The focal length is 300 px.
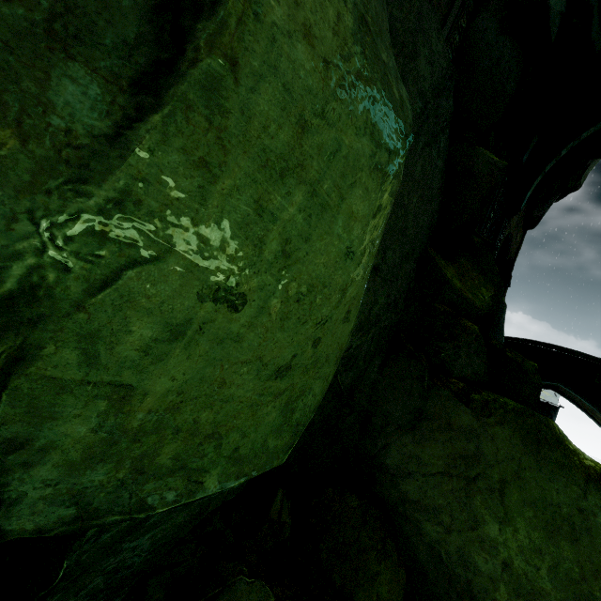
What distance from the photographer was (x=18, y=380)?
1077 mm

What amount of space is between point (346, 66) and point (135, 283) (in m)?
1.47

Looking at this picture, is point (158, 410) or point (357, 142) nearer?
point (158, 410)

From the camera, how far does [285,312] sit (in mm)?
1732

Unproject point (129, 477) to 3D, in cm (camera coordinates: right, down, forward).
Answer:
(-89, 92, 156)

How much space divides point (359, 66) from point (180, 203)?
4.19 ft

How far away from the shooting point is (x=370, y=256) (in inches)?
85.4

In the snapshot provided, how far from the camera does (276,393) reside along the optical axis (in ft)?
6.76

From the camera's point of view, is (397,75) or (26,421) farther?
(397,75)

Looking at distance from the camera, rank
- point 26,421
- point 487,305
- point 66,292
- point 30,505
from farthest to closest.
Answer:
point 487,305
point 30,505
point 26,421
point 66,292

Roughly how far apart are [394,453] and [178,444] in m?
3.41

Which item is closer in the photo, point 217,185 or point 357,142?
point 217,185

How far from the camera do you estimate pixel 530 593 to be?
3227mm

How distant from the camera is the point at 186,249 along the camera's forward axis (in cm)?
119

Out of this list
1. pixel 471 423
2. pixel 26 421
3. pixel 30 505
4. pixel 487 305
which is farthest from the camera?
pixel 487 305

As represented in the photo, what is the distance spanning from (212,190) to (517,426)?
16.5 feet

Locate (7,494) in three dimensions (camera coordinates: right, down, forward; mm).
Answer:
(-1221, 807, 1250)

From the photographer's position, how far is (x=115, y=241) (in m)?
1.06

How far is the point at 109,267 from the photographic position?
108cm

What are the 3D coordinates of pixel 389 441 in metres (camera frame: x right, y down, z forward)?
(1.25, 1.98, 4.22)

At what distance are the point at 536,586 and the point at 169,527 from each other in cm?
392

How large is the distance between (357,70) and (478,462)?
450 cm

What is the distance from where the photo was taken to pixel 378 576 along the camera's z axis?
3.28 meters
